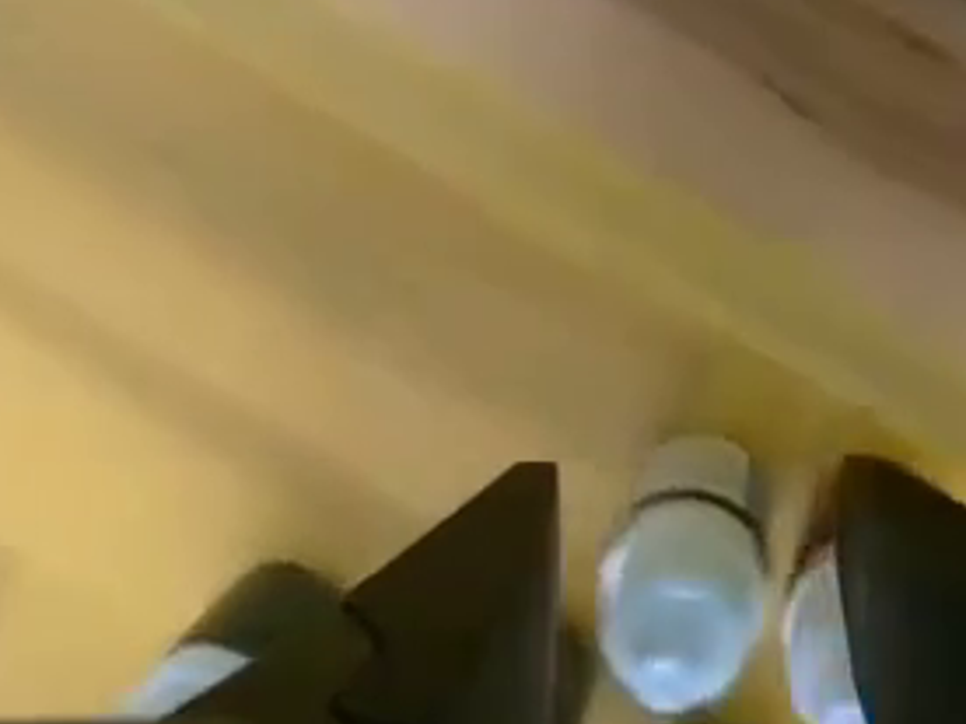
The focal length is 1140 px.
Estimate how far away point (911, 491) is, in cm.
9.6
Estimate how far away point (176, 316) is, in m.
0.16
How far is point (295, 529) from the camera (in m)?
0.16
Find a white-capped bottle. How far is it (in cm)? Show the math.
Position in the image: (680, 592)
Edges: (600, 575), (768, 575)
Size in the image = 768 - 600 = 168 px
Physical size: about 1.8 cm
Depth = focal length * physical size / size in the image = 1140 * 1.8 / 168 = 12.2 cm
